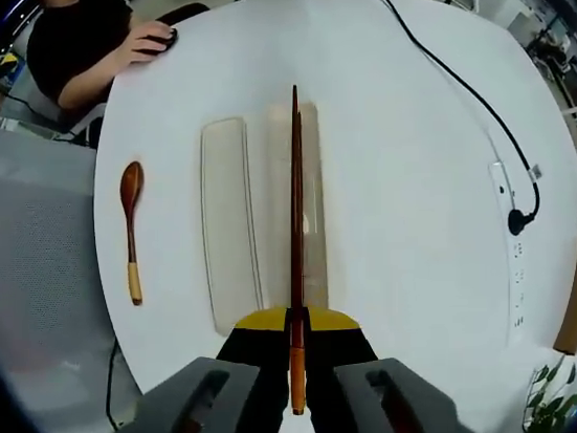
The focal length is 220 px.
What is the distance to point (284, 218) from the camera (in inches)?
8.47

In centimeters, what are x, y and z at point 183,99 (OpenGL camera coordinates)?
(-14.5, 16.0, -25.0)

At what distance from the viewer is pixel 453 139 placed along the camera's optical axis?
0.703 ft

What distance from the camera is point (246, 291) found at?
8.32 inches

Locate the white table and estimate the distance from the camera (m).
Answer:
(417, 173), 0.214 m

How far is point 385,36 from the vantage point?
242 mm

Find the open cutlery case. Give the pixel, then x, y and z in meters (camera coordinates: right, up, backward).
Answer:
(307, 152), at (0.019, 0.064, -0.214)

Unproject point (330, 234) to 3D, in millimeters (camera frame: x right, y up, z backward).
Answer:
(41, -17, -214)

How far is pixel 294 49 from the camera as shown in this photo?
247 millimetres

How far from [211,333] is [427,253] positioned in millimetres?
251

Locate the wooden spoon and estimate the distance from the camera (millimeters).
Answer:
[131,231], 228 millimeters

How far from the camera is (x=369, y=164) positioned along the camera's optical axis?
21.9 cm

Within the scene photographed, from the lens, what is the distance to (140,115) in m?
0.255

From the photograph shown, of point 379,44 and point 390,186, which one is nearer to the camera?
point 390,186

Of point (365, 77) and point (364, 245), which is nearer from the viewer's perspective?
point (364, 245)

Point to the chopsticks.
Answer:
[295,215]

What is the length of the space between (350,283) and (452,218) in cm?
14.2

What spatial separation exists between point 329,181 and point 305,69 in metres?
0.156

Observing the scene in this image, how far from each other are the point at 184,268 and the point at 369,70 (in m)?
0.334

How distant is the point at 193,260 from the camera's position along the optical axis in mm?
221
